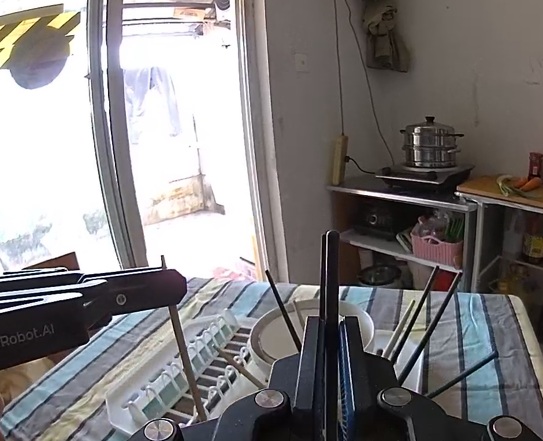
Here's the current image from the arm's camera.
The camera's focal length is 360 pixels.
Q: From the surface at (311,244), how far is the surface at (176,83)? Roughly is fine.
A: Roughly 2236 mm.
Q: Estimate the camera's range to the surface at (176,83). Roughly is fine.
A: Roughly 3073 mm.
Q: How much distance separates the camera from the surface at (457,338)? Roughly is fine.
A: Roughly 462 mm.
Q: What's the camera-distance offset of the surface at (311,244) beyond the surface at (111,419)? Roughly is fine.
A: Roughly 1339 mm.
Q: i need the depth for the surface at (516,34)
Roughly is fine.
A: Roughly 1165 mm.
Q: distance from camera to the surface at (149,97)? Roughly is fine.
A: Roughly 2864 mm.
